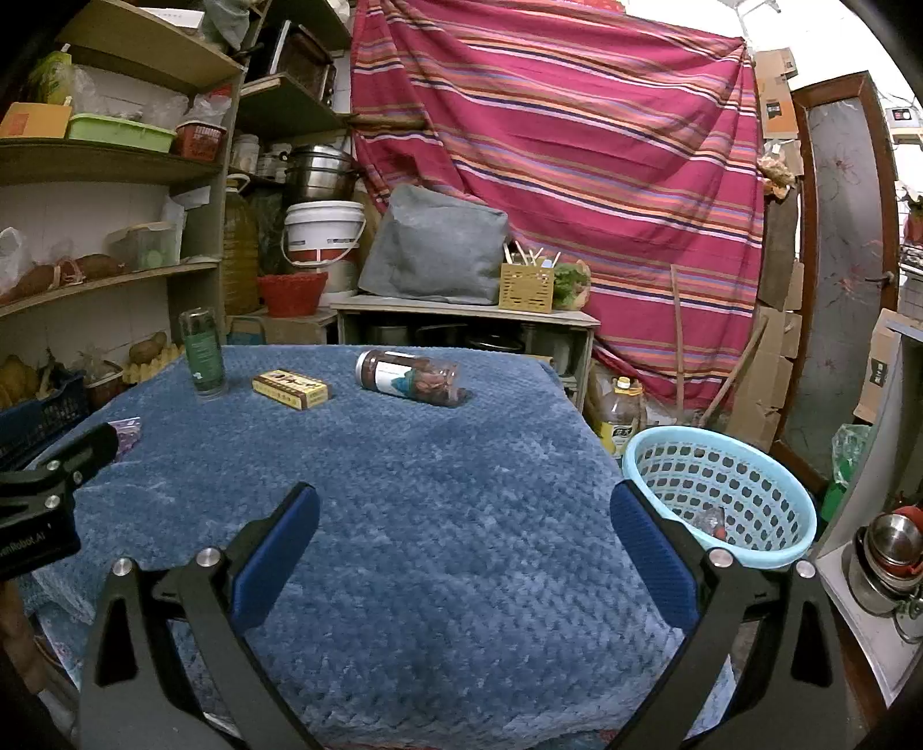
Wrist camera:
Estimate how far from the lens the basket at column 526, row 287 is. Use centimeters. around 96.3 centimeters
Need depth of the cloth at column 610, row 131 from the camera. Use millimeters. around 1034 millimeters
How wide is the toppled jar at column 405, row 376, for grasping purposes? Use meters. around 0.058 meters
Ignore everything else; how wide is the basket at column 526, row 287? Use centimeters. around 15.1 centimeters
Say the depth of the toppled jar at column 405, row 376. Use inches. around 17.7 inches
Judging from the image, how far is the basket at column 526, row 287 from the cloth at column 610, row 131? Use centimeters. around 80.0 centimeters
